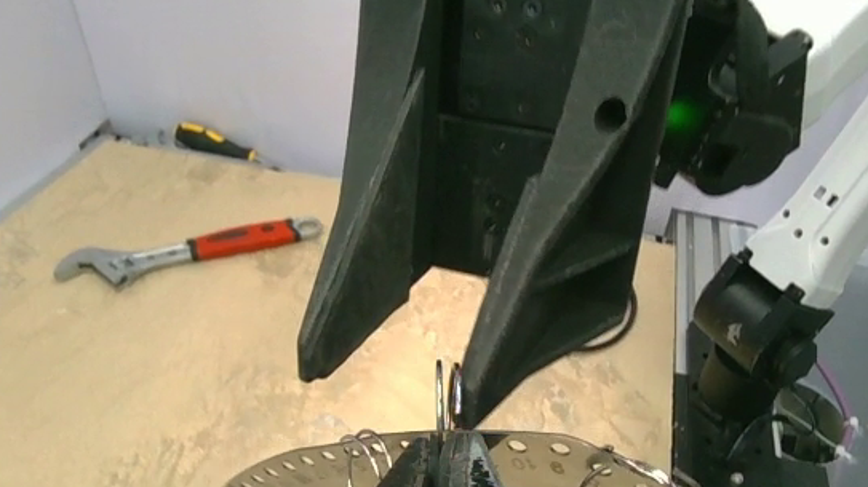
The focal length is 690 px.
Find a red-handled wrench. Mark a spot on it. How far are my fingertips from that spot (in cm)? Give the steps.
Where the fingertips would meet: pixel (448, 444), depth ≈ 14.8 cm
Red-handled wrench: pixel (119, 265), depth ≈ 65.9 cm
Ahead = object depth − fingertip depth = 65.9 − 14.8 = 51.1 cm
Right of the fingertips ≈ -34.5 cm
Down from the fingertips ≈ -8.8 cm
Total distance = √(ahead² + right² + down²) = √(51.1² + (-34.5)² + (-8.8)²) = 62.3 cm
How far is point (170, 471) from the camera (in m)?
0.52
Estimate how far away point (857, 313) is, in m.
0.71
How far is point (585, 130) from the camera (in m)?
0.16
